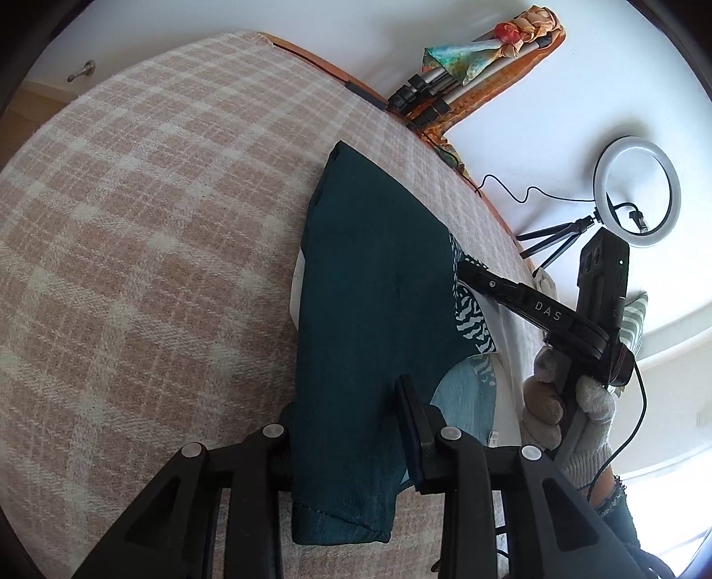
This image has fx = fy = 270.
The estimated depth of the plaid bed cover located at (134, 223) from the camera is 9.2 cm.
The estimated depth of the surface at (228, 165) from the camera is 13.4 cm.
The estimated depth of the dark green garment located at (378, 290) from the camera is 15.0 cm.
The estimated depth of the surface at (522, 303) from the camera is 17.2 cm.
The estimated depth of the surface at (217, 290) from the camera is 11.1 cm.
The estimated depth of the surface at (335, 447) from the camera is 9.5 cm.
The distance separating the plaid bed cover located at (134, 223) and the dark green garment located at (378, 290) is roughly 13.3 cm.
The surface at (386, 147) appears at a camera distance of 26.3 cm.
